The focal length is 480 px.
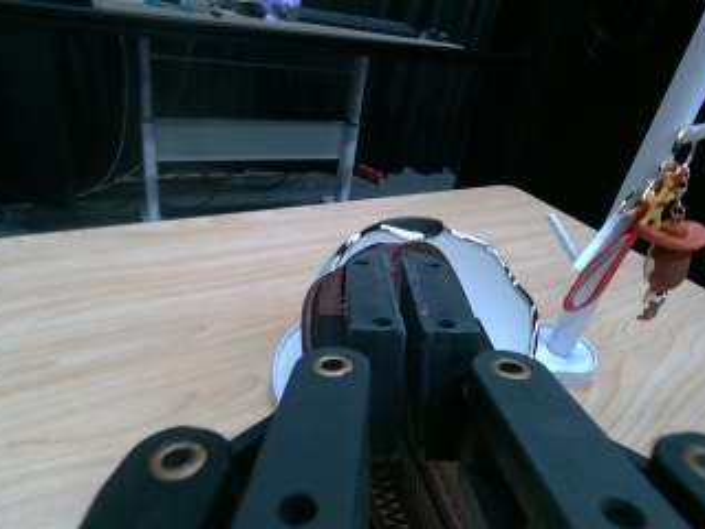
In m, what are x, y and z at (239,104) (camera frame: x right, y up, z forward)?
(-0.424, 0.595, 1.775)

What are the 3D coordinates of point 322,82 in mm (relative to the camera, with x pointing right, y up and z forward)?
(-117, 709, 1863)

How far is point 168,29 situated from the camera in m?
0.997

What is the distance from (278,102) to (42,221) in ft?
3.163

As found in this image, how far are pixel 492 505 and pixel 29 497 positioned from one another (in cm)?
25.8

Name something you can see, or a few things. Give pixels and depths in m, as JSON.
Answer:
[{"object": "post", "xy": [655, 155], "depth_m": 0.287}, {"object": "dome", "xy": [490, 300], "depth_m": 0.300}]

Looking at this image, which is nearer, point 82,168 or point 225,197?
point 82,168

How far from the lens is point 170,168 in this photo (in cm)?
207.4

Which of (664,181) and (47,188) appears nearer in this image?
(664,181)

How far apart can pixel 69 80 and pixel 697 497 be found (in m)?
1.970

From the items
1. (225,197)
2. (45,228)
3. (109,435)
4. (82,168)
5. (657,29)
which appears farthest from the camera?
(225,197)

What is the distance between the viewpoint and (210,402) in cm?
30.0

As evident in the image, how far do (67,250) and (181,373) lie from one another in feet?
0.614

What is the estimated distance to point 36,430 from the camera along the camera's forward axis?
0.263 meters

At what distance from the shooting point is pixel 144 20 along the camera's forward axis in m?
0.968

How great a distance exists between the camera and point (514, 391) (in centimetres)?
6.7

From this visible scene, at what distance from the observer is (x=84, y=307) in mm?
355

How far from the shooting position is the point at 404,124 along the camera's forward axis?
2374 mm
